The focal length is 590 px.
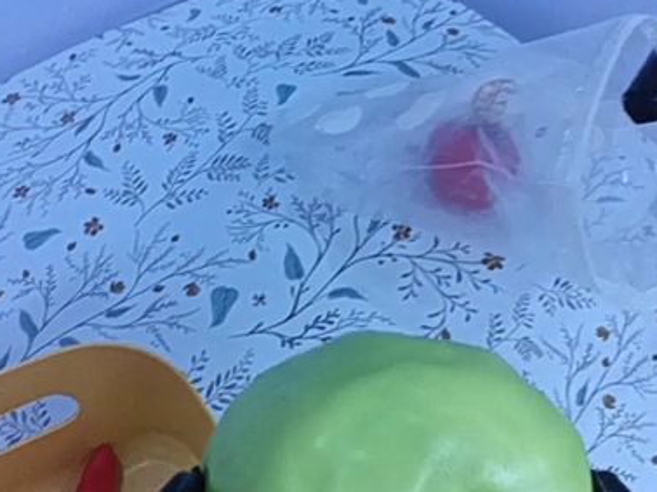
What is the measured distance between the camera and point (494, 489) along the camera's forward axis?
0.075m

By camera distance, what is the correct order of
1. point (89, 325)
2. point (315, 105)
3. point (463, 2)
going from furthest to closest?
point (463, 2) → point (315, 105) → point (89, 325)

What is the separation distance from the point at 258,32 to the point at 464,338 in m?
0.384

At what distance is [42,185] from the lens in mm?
460

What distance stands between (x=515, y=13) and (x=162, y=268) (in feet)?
1.737

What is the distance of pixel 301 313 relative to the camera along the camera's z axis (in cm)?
41.4

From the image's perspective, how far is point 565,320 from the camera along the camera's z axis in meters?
0.424

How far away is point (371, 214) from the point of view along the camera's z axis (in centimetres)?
46.8

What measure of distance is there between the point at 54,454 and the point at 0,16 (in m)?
0.419

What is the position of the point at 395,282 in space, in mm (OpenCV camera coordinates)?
(49, 27, 434)

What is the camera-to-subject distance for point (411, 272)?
0.440 meters

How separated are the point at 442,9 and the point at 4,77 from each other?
1.635 ft

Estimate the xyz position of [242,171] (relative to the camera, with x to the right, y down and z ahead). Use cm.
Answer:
(-7.1, -6.1, 48.4)

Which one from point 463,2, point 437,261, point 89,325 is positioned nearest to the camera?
point 89,325

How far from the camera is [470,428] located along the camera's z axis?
7.8cm

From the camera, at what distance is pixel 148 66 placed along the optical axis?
21.70 inches

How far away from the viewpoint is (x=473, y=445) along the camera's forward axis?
0.077m

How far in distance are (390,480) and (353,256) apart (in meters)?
0.373

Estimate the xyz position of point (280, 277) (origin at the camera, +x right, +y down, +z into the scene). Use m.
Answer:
(-0.035, 0.023, 0.430)

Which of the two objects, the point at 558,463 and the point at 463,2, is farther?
the point at 463,2

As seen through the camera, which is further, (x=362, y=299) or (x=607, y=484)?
(x=362, y=299)

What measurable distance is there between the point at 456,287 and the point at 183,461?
0.756 feet

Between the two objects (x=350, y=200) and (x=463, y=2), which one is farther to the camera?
(x=463, y=2)
